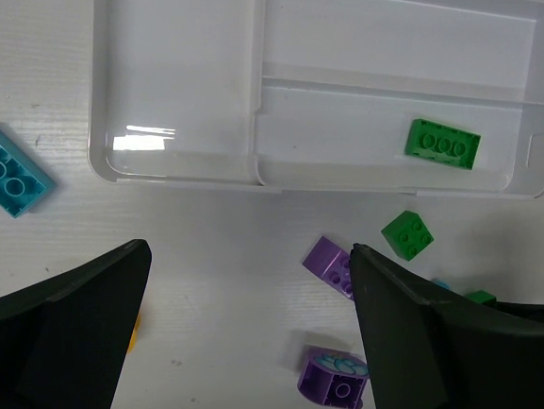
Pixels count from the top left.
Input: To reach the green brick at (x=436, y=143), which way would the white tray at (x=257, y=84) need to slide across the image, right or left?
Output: right
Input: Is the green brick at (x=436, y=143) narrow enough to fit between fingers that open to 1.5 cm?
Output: no
